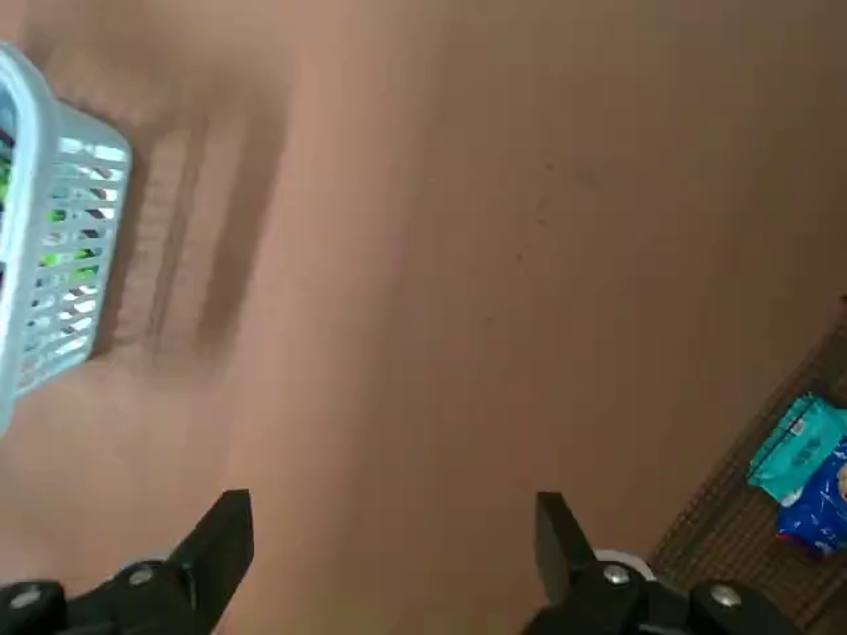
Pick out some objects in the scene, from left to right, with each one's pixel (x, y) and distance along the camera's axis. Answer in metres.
1. light blue plastic basket: [60, 218], 0.420 m
2. brown woven mat: [728, 529], 0.607 m
3. teal snack package: [811, 427], 0.541 m

